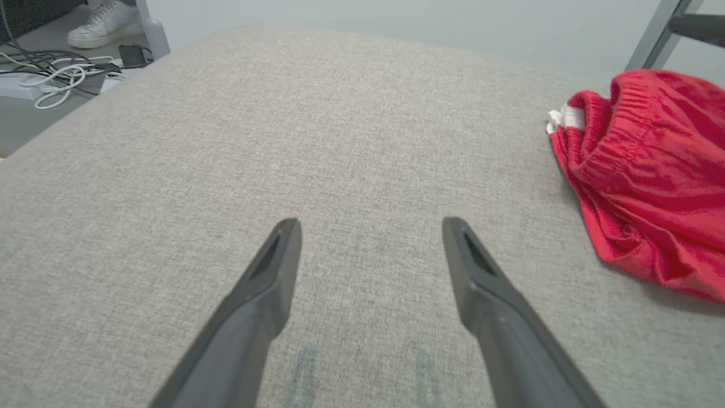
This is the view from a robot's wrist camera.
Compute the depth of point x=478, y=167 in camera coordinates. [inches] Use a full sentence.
The estimated depth of point x=478, y=167 from the camera is 8.7 inches.
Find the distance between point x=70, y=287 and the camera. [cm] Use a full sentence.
The camera sees point x=70, y=287 at a depth of 17.0 centimetres.
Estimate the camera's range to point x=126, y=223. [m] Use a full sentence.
Point x=126, y=223 lies at roughly 0.193 metres from the camera.
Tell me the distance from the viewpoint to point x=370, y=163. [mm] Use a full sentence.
Seen from the camera, point x=370, y=163 lies at a depth of 222 millimetres.
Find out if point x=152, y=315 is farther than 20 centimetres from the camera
no
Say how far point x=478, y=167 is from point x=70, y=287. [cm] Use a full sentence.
Between point x=478, y=167 and point x=70, y=287, the distance is 22.3 centimetres.
